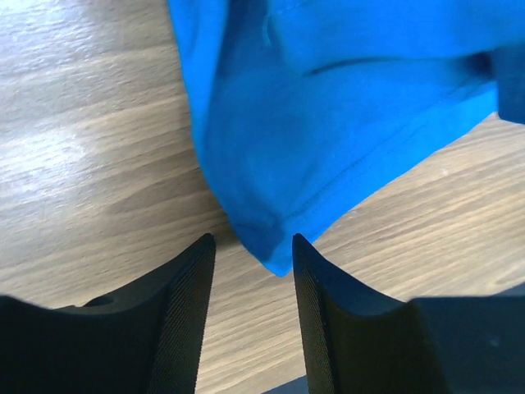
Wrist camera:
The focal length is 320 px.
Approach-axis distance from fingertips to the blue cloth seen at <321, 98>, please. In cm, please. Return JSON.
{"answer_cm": 3.2}

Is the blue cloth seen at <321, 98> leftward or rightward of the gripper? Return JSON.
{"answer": "right"}

